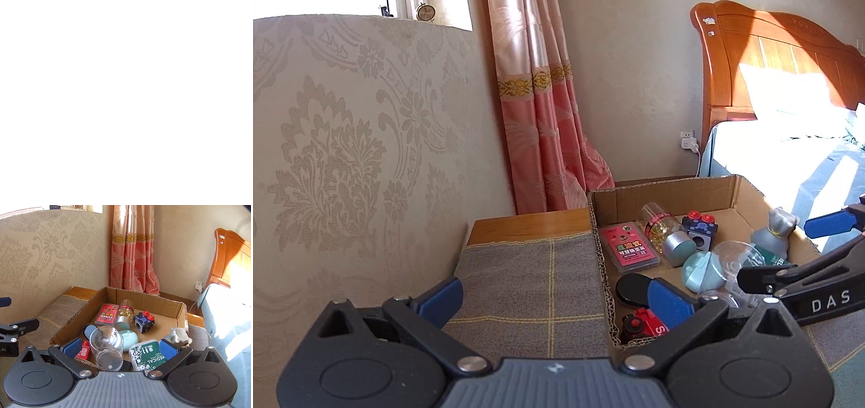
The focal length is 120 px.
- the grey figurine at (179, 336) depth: 0.202 m
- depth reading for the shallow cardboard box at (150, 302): 0.358 m
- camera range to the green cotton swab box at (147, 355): 0.207 m
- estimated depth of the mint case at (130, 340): 0.254 m
